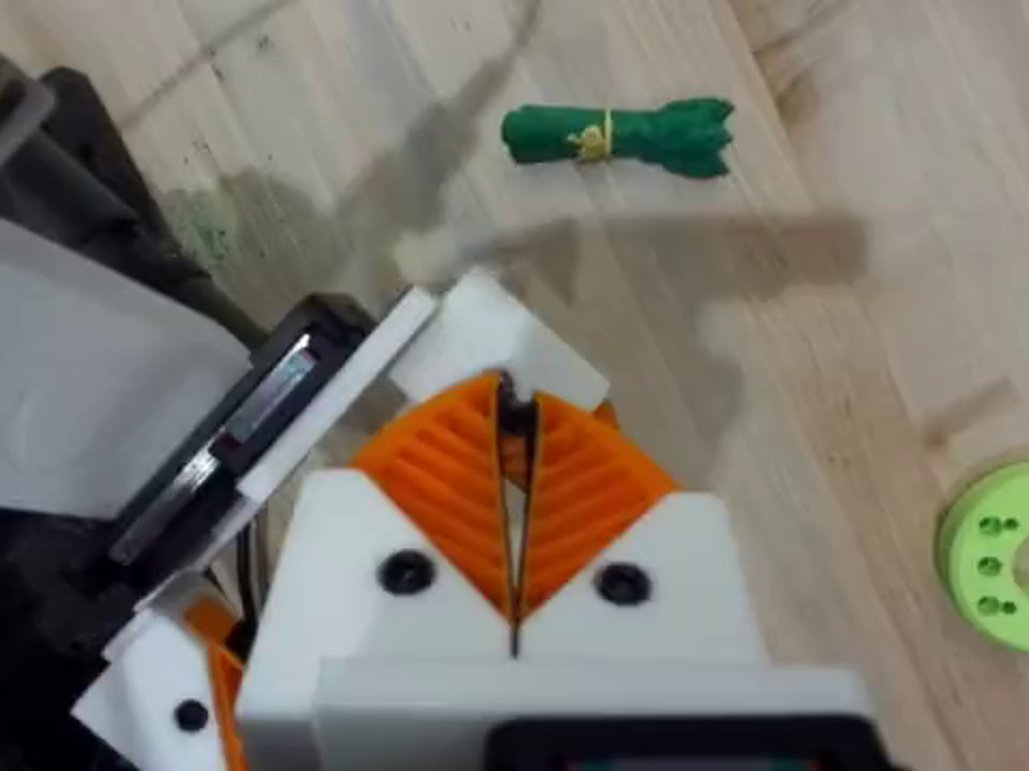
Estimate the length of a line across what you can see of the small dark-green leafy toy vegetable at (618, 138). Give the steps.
Actual size ≈ 9.8 cm
Edges: (502, 138), (732, 138)
Size in pixels = 732 - 502 = 230 px
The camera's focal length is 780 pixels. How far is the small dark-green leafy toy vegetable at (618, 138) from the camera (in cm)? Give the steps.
Depth = focal length × actual size / size in pixels = 780 × 9.8 / 230 = 33.2 cm
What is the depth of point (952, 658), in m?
0.384
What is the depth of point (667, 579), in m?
0.136
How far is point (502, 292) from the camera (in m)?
0.211
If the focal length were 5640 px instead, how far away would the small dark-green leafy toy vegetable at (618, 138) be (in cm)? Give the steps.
Depth = focal length × actual size / size in pixels = 5640 × 9.8 / 230 = 240.3 cm
